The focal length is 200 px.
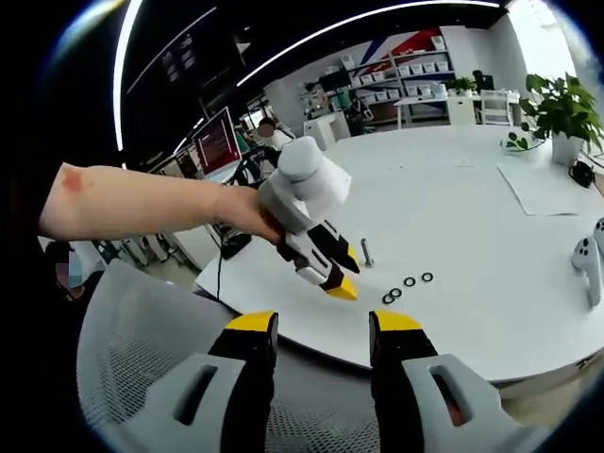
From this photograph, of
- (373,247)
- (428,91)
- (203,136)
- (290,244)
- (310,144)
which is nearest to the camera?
(310,144)

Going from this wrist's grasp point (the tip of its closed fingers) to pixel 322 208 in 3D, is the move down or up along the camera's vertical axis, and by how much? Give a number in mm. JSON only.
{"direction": "up", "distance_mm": 71}

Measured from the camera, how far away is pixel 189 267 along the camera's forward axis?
2264 millimetres

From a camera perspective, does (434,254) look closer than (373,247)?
Yes

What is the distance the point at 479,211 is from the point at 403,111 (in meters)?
4.903

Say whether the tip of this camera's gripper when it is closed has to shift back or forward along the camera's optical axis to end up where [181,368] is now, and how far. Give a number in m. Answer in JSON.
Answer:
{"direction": "back", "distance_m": 0.081}

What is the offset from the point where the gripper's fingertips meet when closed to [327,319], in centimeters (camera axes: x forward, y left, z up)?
(15.7, -1.0, -8.9)

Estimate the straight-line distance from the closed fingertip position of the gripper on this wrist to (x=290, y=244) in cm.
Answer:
9.0

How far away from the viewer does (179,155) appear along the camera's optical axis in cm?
412.9

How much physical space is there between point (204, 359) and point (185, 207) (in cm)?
17.6

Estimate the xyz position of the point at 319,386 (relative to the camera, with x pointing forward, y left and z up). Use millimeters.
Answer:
(203, -8, -214)

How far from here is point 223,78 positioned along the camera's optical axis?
3.382 m

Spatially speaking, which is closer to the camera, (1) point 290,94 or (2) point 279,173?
(2) point 279,173

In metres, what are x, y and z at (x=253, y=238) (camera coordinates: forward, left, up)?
(0.594, 0.183, -0.038)

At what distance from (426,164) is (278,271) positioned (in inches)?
21.76

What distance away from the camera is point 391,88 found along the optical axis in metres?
3.856

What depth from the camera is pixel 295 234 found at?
20.2 centimetres

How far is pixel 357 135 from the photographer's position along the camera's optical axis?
3.893 m

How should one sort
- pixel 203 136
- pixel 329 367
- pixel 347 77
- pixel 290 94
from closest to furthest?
pixel 329 367, pixel 203 136, pixel 347 77, pixel 290 94

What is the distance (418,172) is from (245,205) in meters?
0.536

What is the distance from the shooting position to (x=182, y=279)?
2.064m

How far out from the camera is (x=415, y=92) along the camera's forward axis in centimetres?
357.3

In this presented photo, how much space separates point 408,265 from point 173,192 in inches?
13.83

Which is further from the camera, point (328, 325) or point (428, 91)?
point (428, 91)

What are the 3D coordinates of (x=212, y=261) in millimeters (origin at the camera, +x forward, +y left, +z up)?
(579, 323, -116)

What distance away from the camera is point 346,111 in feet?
12.029

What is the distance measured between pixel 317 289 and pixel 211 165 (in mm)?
786
